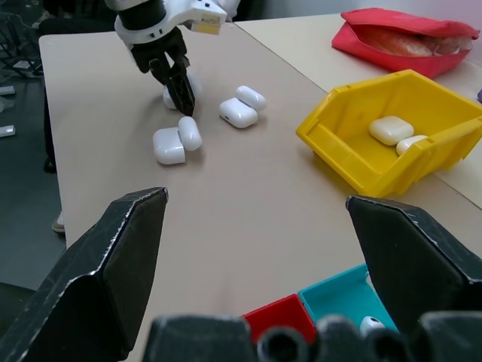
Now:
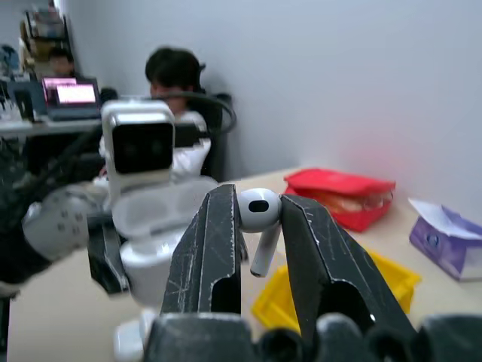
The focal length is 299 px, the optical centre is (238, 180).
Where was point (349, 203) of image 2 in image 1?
[417, 46]
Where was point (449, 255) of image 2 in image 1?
out of view
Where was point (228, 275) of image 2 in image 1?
on the gripper
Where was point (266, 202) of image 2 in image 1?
moved
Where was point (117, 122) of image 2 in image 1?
out of view
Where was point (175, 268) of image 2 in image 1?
on the gripper
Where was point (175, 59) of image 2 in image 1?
out of view
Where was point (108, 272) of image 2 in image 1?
moved
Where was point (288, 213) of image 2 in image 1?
on the gripper
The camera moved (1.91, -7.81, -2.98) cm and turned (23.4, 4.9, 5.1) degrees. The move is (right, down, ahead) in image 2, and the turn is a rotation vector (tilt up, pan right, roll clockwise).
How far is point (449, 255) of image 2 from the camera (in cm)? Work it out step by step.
Same point in image 1: out of view, so can't triangulate
Depth: about 49.5 cm
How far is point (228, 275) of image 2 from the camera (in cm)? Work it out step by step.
Same point in image 1: it moves with the camera, so can't triangulate
Depth: about 5.8 cm
